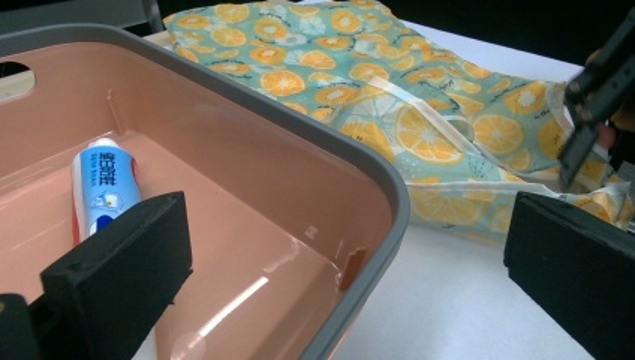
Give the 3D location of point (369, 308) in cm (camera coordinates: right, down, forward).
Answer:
(3.0, 7.3, 18.6)

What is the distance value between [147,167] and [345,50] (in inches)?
11.16

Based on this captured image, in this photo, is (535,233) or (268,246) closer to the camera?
(535,233)

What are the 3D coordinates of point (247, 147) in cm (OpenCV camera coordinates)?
(-4.3, -2.0, 20.0)

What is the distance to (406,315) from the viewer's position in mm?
185

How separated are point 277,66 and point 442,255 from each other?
0.926 ft

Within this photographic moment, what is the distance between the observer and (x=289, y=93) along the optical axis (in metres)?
0.335

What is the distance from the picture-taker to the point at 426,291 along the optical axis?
197 millimetres

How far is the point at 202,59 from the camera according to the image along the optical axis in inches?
14.78

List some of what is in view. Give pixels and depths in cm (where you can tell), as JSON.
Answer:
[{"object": "toothpaste tube", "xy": [105, 186], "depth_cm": 18.1}, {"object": "pink tub", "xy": [300, 195], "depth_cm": 19.2}, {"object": "bag", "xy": [418, 113]}]

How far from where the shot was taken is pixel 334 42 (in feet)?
1.421

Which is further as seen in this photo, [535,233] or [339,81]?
[339,81]

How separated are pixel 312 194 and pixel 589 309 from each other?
5.29 inches

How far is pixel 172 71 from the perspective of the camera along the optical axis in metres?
0.208

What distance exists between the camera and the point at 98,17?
1498mm

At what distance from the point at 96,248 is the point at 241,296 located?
13.7cm

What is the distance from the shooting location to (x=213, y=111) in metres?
0.202

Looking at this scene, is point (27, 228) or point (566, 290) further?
point (27, 228)
